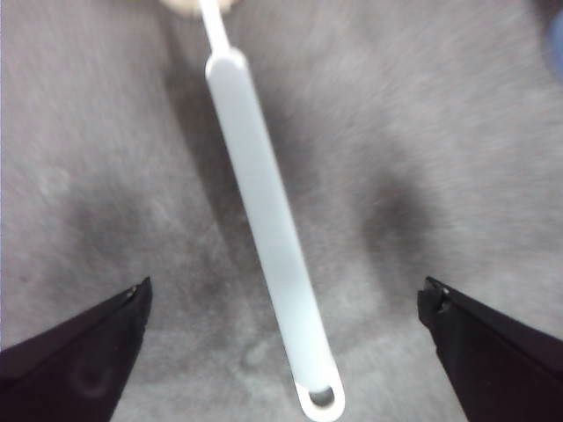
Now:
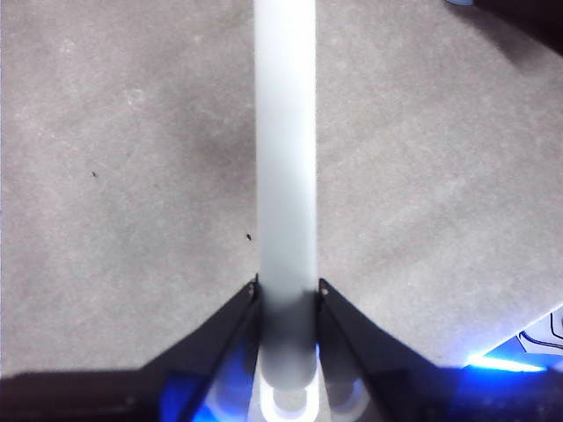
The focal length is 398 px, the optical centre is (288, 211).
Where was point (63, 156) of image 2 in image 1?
out of view
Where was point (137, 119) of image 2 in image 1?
[57, 216]
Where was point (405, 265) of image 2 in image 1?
out of view
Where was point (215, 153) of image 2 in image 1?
[178, 293]
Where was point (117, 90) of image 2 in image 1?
[33, 161]
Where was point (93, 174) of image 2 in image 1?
out of view
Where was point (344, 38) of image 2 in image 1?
[410, 124]
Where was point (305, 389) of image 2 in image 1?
moved
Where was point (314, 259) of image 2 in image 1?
moved
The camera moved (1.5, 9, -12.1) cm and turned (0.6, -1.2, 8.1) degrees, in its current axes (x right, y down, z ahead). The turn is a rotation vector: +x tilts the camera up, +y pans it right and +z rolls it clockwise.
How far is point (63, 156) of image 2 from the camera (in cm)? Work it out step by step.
In image 1: out of view, so can't triangulate
Depth by eye ~ 30.1 cm
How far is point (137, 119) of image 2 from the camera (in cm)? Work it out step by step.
In image 1: (57, 216)
Lens distortion: small
With the camera's turn undone = (57, 216) rotated by (-0.6, 1.2, -8.1) degrees = (71, 252)
Shift in y = 252 - 119 = 133 px
Pixels from centre = 252 - 211 = 41 px
Depth = (focal length * move down - pixels from centre * move ahead) / shift = (398 * 9 - 41 * (-12.1)) / 133 = (3582 - (-496.1)) / 133 = 4078.1 / 133 = 30.7 cm
